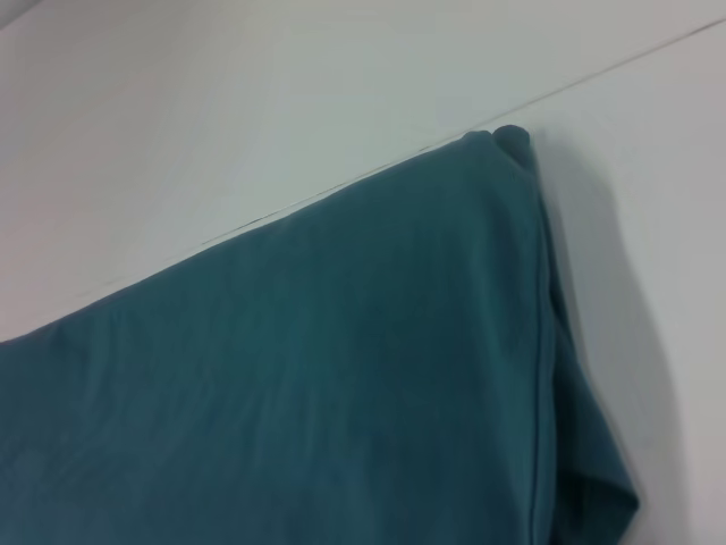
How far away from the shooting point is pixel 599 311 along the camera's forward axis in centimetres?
25.1

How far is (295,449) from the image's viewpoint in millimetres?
283

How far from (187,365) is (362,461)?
12.6 cm

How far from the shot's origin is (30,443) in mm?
388

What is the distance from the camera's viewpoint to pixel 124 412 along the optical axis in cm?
35.7

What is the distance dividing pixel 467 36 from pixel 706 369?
0.780ft

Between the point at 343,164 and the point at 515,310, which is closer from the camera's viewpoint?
the point at 515,310

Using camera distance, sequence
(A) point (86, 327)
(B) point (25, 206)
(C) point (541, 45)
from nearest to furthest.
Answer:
(C) point (541, 45), (A) point (86, 327), (B) point (25, 206)

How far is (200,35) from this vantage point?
58.8 centimetres

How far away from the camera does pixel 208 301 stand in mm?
359

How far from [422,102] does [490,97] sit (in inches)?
1.66

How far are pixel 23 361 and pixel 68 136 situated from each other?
10.41 inches

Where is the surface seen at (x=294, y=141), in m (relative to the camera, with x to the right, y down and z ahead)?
(-0.046, -0.082, 0.421)

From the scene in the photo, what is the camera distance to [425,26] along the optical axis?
414 millimetres

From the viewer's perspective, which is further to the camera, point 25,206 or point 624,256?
point 25,206

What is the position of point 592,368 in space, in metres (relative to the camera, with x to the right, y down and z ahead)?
(0.078, 0.032, 0.241)

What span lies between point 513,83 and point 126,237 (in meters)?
0.273

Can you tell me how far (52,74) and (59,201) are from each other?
0.861ft

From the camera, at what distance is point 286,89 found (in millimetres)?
461

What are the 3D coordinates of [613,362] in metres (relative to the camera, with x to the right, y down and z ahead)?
(0.084, 0.030, 0.238)

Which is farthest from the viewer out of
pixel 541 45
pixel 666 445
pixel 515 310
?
pixel 541 45

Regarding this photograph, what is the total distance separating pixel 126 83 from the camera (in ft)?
2.024

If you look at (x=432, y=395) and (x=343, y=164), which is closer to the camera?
(x=432, y=395)
